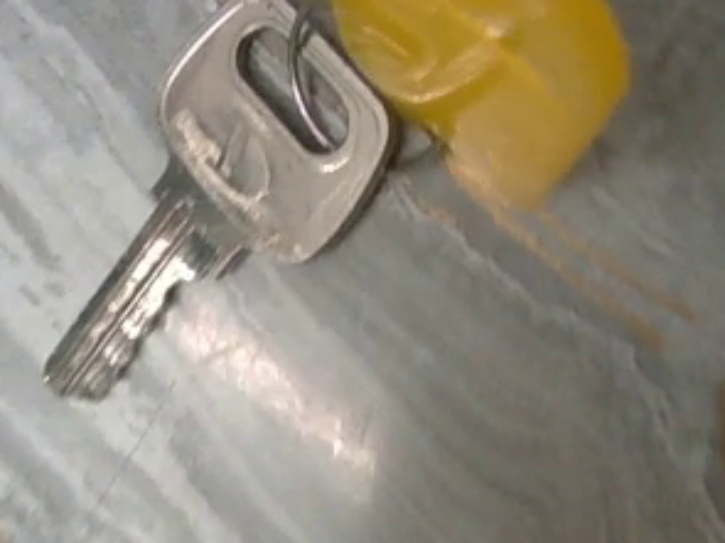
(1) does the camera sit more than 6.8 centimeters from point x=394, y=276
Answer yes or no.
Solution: yes
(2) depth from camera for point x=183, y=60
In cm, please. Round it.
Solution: 10 centimeters
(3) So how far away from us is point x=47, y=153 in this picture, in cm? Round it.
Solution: 11 centimeters
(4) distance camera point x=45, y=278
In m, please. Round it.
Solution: 0.11 meters
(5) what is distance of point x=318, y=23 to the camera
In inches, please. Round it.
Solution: 4 inches
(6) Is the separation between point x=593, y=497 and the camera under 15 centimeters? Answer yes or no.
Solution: yes
